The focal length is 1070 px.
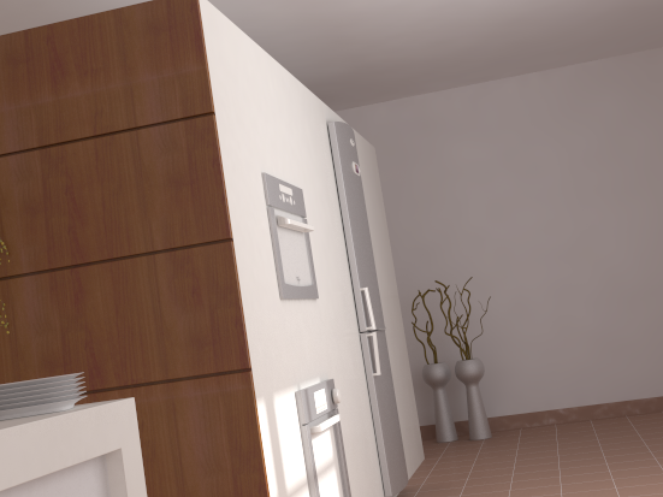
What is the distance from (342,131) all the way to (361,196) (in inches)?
15.0

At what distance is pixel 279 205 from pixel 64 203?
0.87 m

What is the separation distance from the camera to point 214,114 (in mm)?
3317

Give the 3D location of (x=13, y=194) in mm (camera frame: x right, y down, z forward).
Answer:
(-1034, -176, 3417)

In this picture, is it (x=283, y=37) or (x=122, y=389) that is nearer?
(x=122, y=389)

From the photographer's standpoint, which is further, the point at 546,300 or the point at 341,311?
the point at 546,300

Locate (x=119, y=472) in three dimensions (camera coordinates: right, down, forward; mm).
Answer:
(-454, 479, 2281)

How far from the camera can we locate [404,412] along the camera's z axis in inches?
247

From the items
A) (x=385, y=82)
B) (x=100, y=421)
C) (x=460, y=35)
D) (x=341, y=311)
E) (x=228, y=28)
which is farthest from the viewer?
(x=385, y=82)

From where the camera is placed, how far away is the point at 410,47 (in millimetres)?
6497

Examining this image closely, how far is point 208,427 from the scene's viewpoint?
128 inches

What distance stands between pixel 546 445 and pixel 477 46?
98.3 inches

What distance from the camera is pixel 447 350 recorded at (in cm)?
782

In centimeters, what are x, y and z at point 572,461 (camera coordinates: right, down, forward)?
(128, 114, 584)

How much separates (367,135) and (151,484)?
5.05 metres

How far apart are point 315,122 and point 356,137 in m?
1.23

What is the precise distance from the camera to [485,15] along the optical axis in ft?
19.8

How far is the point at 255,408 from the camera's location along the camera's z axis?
3.23m

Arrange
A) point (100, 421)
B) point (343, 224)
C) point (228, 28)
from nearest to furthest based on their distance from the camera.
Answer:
point (100, 421) < point (228, 28) < point (343, 224)

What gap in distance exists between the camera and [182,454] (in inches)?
129

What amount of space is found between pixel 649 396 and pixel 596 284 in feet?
2.76

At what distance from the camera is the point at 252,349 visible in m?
3.30

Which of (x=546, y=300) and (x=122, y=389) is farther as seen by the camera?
(x=546, y=300)
